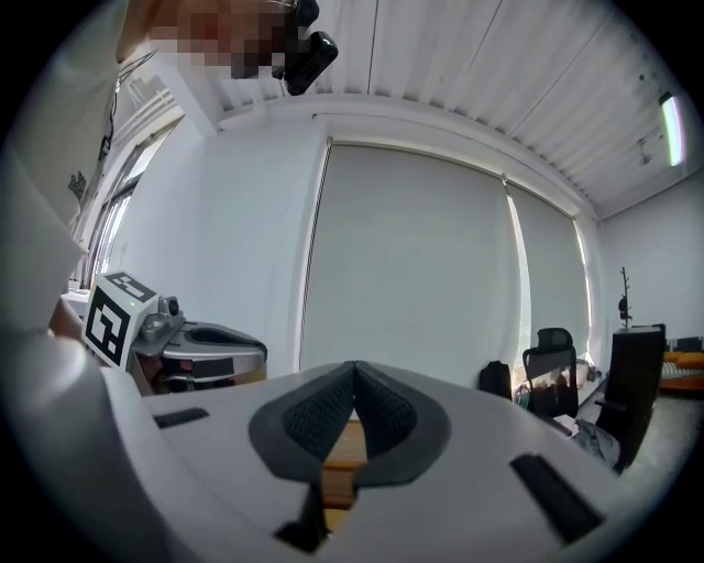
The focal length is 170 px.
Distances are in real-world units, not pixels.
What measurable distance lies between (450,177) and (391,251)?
967 mm

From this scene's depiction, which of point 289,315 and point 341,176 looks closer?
point 289,315

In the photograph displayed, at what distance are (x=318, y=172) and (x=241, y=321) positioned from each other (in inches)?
45.19

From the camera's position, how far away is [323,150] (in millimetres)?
1156

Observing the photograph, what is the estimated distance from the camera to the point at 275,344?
756mm

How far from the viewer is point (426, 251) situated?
3.641ft

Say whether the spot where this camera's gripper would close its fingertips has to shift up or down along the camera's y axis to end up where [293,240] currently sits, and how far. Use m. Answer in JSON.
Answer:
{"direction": "up", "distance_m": 0.277}

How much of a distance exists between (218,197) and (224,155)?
1.566ft

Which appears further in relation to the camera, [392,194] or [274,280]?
[392,194]

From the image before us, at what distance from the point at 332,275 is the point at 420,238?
674mm

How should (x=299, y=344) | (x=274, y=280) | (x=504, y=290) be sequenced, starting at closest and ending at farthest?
(x=274, y=280) → (x=299, y=344) → (x=504, y=290)

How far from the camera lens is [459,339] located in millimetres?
1036

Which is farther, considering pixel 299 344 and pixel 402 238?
pixel 402 238

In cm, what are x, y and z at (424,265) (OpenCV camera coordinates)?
(48.3, -11.3, 109.4)

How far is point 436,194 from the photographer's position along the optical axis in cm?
118.9

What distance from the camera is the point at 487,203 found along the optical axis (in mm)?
1217

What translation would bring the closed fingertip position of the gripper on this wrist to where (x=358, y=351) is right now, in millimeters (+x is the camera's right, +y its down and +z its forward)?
(33, 375, 876)

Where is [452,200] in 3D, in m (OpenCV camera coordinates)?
(0.824, -0.680, 1.191)

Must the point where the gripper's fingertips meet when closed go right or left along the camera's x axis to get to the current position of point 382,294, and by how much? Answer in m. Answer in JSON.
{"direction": "right", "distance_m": 0.188}

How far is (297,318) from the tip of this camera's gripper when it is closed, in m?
0.906

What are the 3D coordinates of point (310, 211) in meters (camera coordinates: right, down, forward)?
(-0.290, -0.473, 1.050)

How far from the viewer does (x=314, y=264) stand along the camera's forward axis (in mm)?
1049

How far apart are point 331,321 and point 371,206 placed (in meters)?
0.846

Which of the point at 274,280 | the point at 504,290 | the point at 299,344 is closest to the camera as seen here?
the point at 274,280

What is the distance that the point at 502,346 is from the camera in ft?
3.414

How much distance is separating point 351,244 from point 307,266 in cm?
32.1

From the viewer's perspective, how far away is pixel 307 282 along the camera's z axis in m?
1.029
